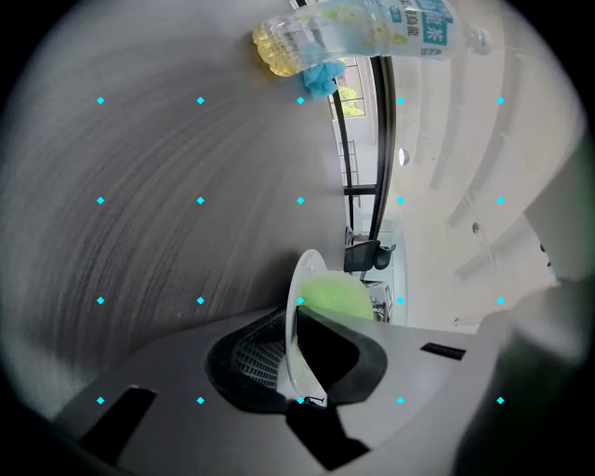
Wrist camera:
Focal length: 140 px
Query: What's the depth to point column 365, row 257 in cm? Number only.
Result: 99.8
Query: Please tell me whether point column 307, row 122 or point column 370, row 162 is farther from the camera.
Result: point column 370, row 162
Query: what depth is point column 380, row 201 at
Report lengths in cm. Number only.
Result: 68.2
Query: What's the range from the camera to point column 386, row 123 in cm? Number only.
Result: 34.3
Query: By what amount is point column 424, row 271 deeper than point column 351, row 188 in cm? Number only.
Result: 194.6
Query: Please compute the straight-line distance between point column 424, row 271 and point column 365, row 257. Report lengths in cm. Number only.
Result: 314.1
